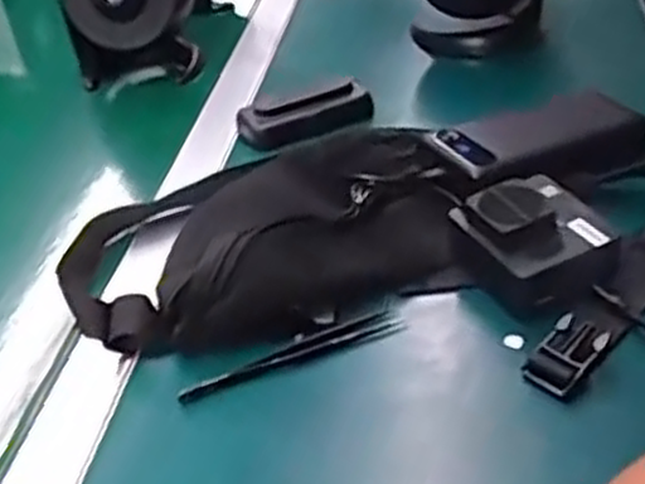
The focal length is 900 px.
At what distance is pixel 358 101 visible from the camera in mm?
709

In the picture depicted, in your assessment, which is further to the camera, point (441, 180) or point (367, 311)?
point (441, 180)

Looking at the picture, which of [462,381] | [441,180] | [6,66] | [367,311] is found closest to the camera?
[462,381]

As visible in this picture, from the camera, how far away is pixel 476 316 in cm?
51.7

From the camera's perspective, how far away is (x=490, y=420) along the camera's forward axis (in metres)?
0.45

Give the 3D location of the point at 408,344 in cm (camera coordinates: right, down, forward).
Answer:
(4.8, 5.7, 49.6)

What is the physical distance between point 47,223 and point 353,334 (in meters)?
1.08

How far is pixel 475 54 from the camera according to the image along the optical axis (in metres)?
0.80

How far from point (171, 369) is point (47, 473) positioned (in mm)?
98

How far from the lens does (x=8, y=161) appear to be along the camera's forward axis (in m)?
1.40

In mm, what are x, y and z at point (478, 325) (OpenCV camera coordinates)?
(89, 48, 509)

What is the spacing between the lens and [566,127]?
606 mm

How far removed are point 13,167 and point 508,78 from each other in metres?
0.87

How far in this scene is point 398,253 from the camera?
0.56 meters

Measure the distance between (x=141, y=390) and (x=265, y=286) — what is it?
0.09 metres

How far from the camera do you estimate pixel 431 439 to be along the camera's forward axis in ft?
1.44

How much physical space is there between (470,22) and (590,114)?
219 mm

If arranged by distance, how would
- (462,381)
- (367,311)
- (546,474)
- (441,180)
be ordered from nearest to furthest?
1. (546,474)
2. (462,381)
3. (367,311)
4. (441,180)

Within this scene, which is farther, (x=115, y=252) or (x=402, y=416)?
(x=115, y=252)

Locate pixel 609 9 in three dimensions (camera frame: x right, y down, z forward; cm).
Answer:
(31.7, -25.7, 97.9)

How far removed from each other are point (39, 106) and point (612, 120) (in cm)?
94.8

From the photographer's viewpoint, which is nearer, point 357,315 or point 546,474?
point 546,474

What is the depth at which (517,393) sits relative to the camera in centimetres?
45.8
